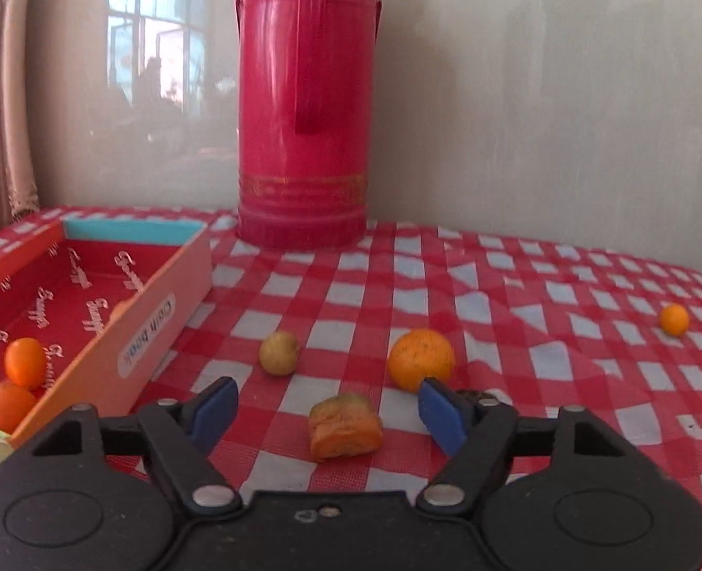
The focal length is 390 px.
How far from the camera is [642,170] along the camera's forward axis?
43.6 cm

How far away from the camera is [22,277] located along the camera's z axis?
0.808 feet

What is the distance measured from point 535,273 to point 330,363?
0.862ft

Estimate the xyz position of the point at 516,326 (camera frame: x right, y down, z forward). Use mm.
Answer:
(132, 32, 291)

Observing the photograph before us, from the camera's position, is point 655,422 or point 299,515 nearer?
point 299,515

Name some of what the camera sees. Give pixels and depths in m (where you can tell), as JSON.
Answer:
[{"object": "tall red thermos", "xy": [306, 93], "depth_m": 0.311}, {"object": "red cardboard box", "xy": [93, 350], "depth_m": 0.151}, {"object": "small orange", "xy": [674, 319]}, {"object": "yellow fruit", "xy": [278, 353], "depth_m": 0.222}]

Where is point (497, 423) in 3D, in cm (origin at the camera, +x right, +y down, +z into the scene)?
(3.4, 3.2, 8.2)

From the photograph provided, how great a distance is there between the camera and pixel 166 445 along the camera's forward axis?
6.8 centimetres

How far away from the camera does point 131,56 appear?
45.0 centimetres

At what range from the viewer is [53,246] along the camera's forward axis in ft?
0.940

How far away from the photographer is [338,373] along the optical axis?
0.781 feet

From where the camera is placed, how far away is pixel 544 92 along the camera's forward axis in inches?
16.54

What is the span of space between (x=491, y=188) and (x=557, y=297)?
0.655 feet

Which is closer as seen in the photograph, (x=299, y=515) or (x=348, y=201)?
(x=299, y=515)

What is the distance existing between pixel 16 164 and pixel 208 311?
557mm

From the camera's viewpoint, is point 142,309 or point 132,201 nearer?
point 142,309

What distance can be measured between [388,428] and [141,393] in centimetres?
14.4

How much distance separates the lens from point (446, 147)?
0.473 meters
